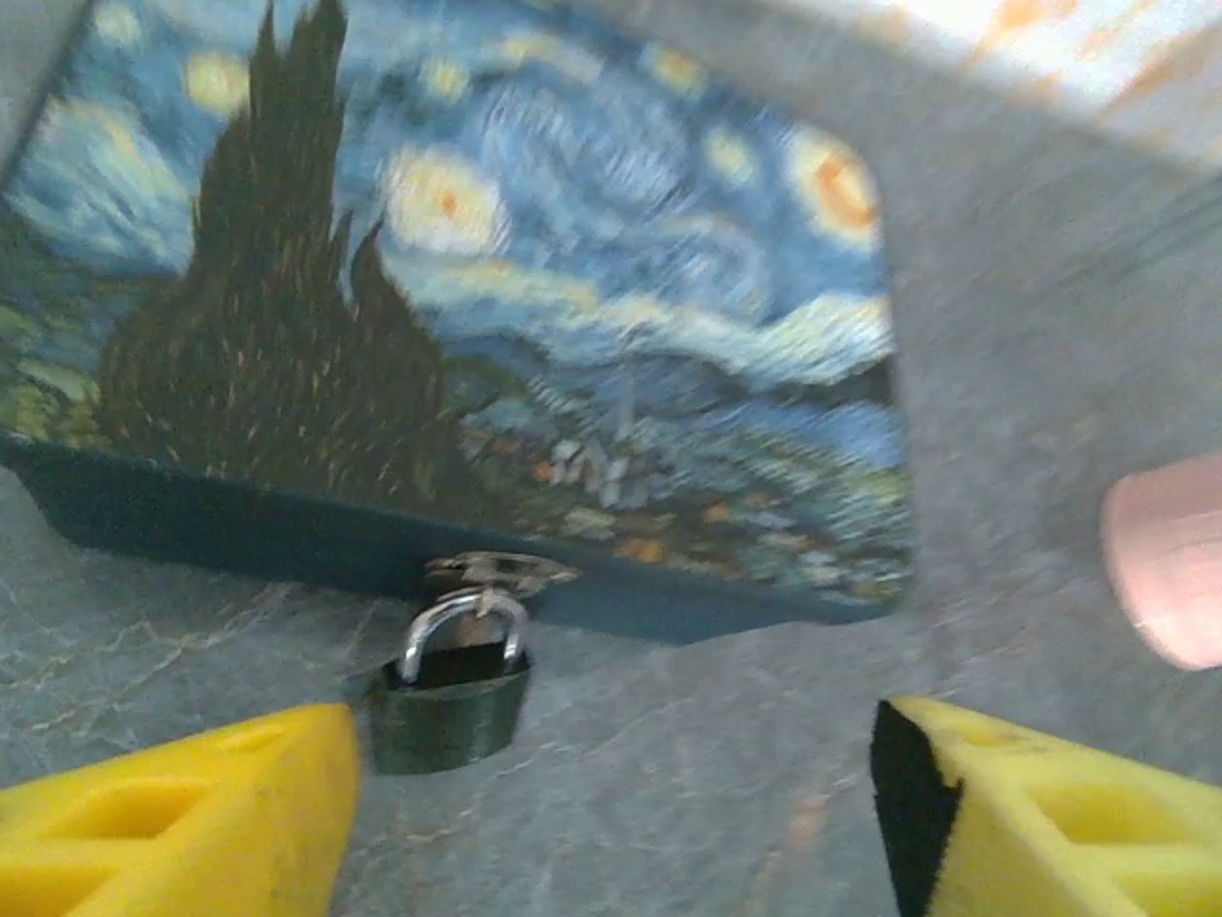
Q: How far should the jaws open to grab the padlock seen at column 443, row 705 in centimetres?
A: 3.2 centimetres
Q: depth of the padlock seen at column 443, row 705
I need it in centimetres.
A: 15.4 centimetres
